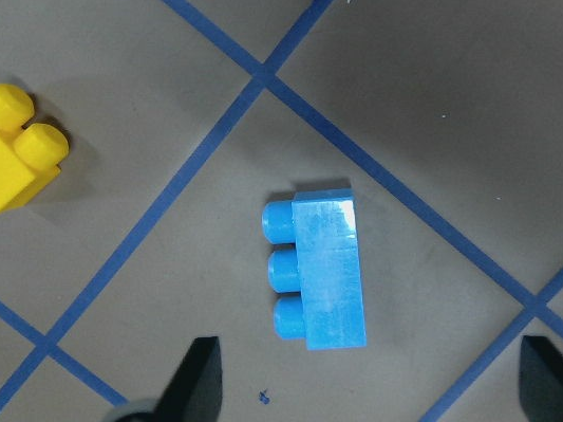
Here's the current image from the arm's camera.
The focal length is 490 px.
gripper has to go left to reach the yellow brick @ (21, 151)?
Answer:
Yep
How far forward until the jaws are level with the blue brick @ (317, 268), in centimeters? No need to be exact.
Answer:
Along the tool axis, the blue brick @ (317, 268) sits beyond the tool tip by 14 centimeters.
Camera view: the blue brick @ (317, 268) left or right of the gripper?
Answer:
Horizontally, the blue brick @ (317, 268) is offset from the gripper to the left.
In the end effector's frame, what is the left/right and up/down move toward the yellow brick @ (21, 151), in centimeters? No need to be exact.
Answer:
To line the gripper up with the yellow brick @ (21, 151) in its own frame, it should move 20 centimeters left and 5 centimeters up.
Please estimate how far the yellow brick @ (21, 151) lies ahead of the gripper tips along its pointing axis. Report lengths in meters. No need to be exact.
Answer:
The gripper's remaining advance to be level with the yellow brick @ (21, 151) is 0.14 meters.
